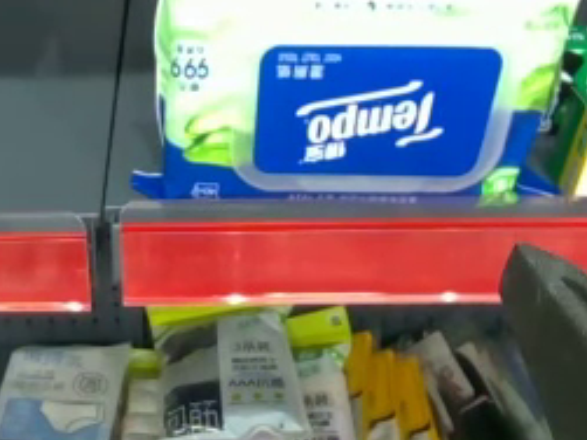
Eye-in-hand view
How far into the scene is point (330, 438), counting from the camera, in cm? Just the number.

65.8

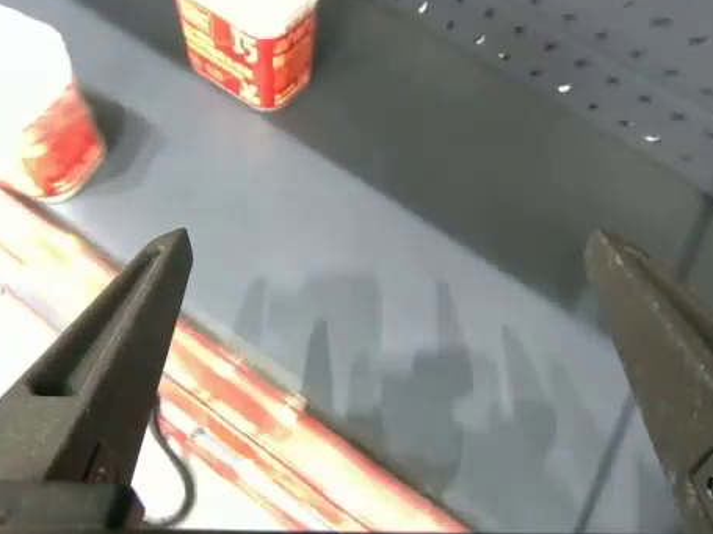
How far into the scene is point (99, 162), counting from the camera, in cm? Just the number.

31.1

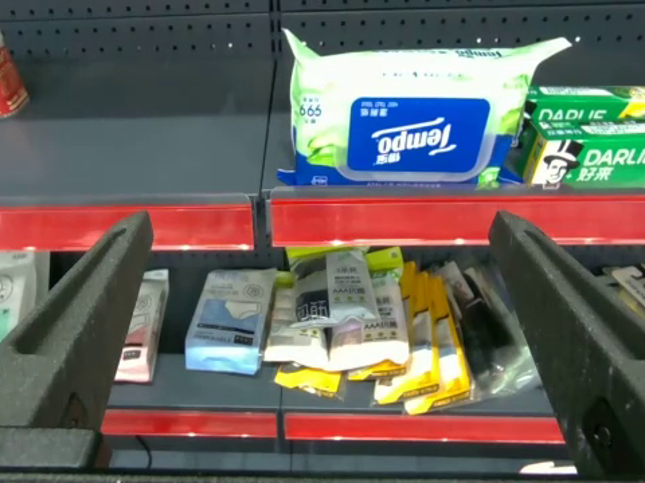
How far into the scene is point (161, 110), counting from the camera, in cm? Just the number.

46.4

